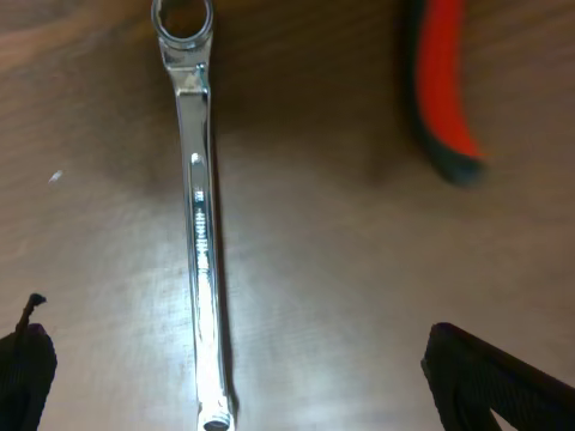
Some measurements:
**Question:** Is the closest approach of the TCP's axis to the wrench within 30 millimeters? Return JSON.
**Answer:** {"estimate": false}

**Question:** How far ahead of the fingertips is the wrench, measured along the gripper's pointing direction, in mm? Roughly is fine. Return JSON.
**Answer:** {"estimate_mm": 57}

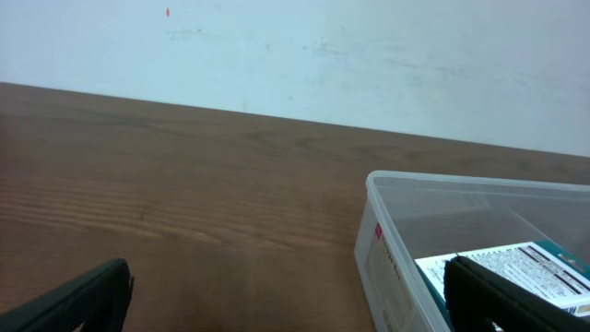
**Question:** How far ahead of the fingertips is the box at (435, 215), measured along the gripper's pointing direction, in mm? Roughly is fine. Return JSON.
**Answer:** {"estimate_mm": 198}

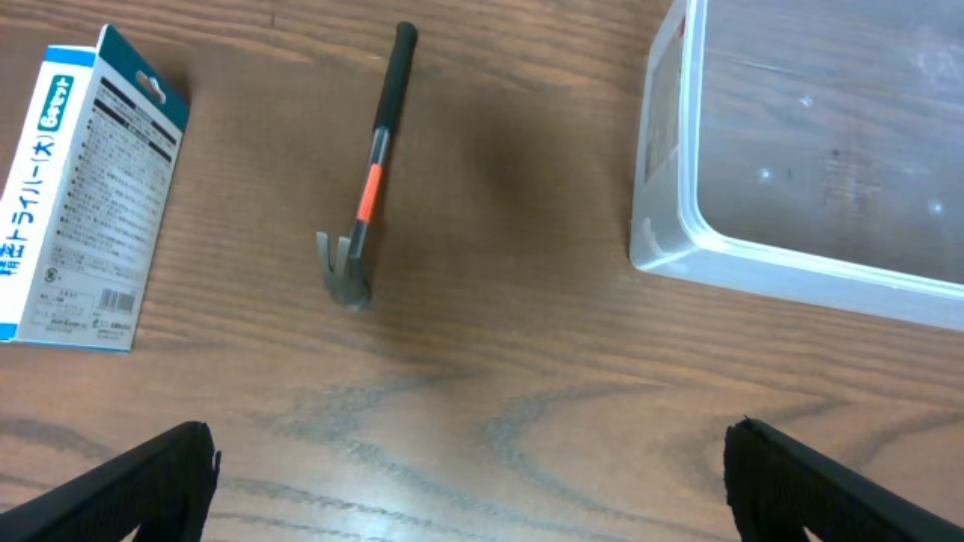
**Question:** How far ahead of the fingertips is the box at (95, 158), measured along the gripper's pointing direction, in mm? Roughly is fine. Return JSON.
**Answer:** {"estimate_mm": 154}

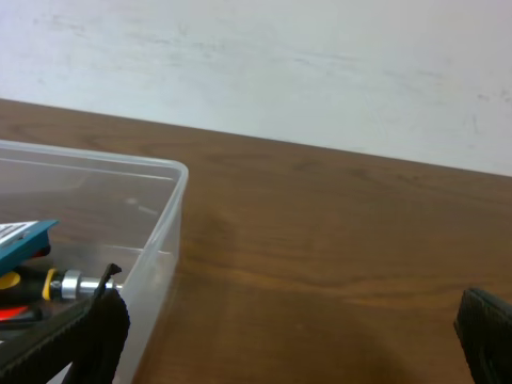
**Question:** How far ahead of the fingertips is the screwdriver at (28, 286), measured along the gripper's pointing direction, in mm? Roughly is fine. Return JSON.
**Answer:** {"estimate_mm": 131}

